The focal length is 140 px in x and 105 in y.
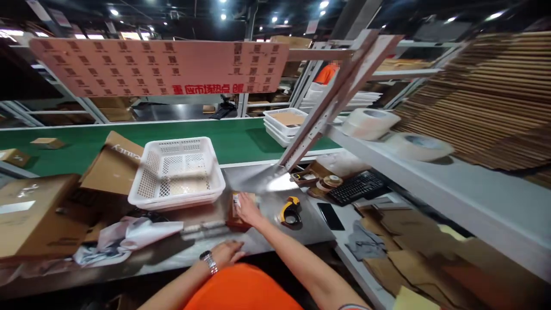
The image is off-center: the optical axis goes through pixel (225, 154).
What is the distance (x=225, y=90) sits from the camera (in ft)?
1.821

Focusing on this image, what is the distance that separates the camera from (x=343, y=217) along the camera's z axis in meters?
0.801

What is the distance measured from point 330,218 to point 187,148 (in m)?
1.005

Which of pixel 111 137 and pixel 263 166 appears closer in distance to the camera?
pixel 111 137

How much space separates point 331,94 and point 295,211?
87.2cm

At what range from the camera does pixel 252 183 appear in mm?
1021

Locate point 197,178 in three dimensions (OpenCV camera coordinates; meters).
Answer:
(-0.147, 0.169, 0.706)

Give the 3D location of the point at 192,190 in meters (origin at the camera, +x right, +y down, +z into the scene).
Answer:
(-0.154, 0.230, 0.636)

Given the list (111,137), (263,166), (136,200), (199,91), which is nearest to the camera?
(136,200)

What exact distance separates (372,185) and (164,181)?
7.216ft

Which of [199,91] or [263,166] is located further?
[263,166]

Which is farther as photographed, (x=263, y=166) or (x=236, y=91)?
(x=263, y=166)

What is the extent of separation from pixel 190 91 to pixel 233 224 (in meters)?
0.799

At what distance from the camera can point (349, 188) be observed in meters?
1.536

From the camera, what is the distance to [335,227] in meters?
0.745

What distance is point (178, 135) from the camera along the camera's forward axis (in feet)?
4.335

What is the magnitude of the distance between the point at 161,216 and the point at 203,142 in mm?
542

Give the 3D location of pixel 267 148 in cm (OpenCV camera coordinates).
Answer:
(42.6, -7.1, 137.7)

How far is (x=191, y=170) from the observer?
0.756m

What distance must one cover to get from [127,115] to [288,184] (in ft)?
6.989

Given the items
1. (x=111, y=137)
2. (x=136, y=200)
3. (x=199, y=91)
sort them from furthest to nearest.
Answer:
1. (x=111, y=137)
2. (x=199, y=91)
3. (x=136, y=200)

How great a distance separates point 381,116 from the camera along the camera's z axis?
69.8 centimetres

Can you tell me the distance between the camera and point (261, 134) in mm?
1591
